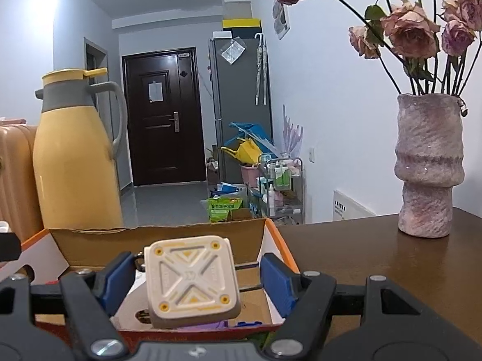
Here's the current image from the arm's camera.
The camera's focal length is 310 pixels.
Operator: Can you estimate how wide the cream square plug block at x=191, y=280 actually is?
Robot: The cream square plug block at x=191, y=280: about 3.9 cm.
